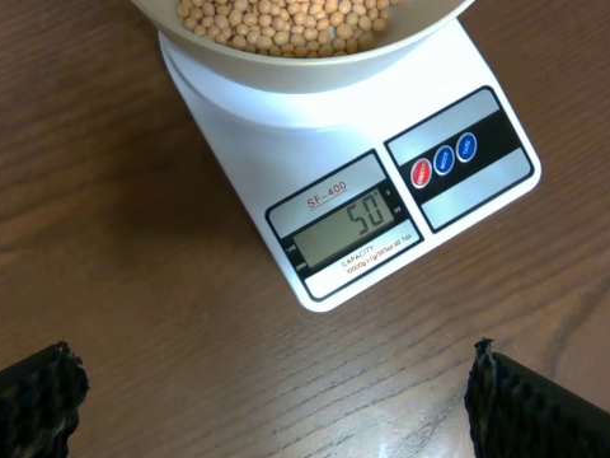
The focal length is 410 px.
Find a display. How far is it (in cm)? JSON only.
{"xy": [365, 215], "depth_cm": 21.5}
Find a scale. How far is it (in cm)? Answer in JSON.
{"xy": [370, 166], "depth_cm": 21.5}
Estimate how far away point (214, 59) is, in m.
0.148
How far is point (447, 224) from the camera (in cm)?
21.8
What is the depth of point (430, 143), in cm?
21.7
